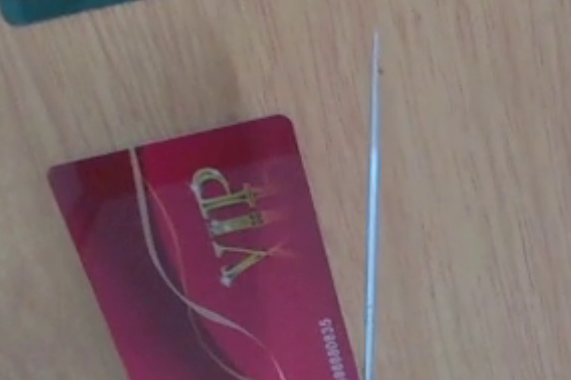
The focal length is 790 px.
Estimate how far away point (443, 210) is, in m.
0.180
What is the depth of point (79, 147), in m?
0.167
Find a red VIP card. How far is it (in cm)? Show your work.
Position in the image: (194, 228)
Opposite edges: (107, 319), (327, 262)
Size in the image = √((327 − 107)² + (319 − 262)²) = 227 px
True size ≈ 5.3 cm
Depth = focal length × true size ÷ size in the image = 790 × 5.3 ÷ 227 = 18.4 cm
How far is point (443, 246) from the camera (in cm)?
18.4
